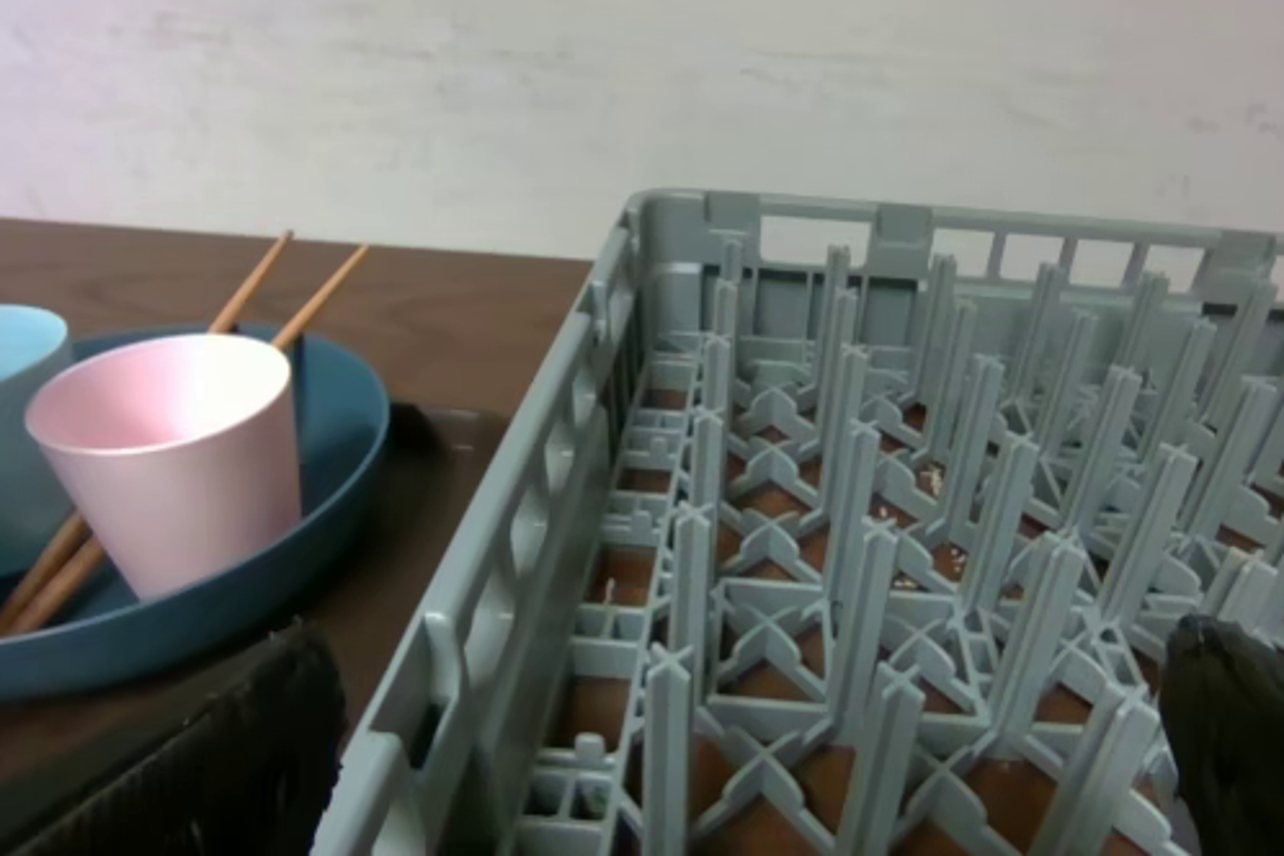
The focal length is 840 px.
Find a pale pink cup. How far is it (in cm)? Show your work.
Location: (158, 421)
Opposite edges: (131, 346), (245, 554)
Apparent size = sqrt((245 - 131)^2 + (554 - 346)^2) = 237 px
Actual size ≈ 8.7 cm
Distance = focal length * actual size / apparent size = 840 * 8.7 / 237 = 30.8 cm
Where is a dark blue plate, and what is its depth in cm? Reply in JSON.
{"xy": [117, 638], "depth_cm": 24.9}
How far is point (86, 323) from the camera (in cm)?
49.5
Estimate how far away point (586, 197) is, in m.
0.59
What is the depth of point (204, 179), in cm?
60.2
